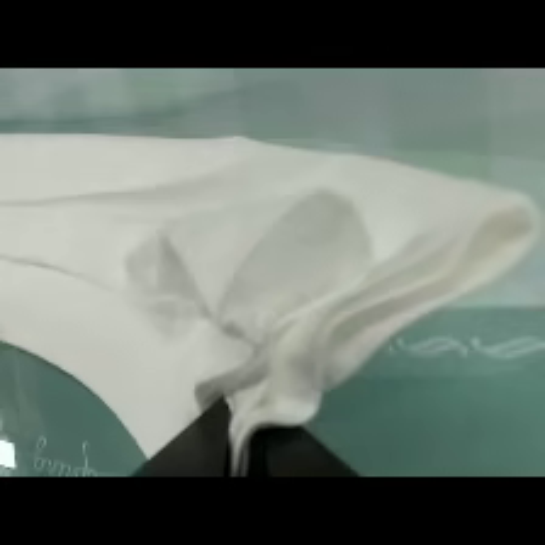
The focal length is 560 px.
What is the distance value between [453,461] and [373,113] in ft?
0.548

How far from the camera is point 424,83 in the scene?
0.240m

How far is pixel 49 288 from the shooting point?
276 millimetres

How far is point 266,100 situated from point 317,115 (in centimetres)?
2.7

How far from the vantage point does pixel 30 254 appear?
28.1 cm

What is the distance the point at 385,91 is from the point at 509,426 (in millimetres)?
160

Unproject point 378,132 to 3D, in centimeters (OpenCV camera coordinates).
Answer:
(6.5, -7.8, 25.5)

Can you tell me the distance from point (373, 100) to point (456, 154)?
0.044 metres

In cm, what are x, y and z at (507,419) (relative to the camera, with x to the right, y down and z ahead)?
(12.2, 5.3, 25.1)

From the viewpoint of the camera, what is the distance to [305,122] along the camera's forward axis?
26.7 centimetres

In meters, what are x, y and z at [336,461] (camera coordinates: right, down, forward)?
(0.025, 0.040, 0.141)

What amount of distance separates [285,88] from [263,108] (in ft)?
0.045

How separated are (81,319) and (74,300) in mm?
10

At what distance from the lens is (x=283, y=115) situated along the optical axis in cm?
27.0

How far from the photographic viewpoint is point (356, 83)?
253mm

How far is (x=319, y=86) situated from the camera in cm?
26.1

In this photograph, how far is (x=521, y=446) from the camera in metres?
0.251

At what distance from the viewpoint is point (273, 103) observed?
0.891 ft
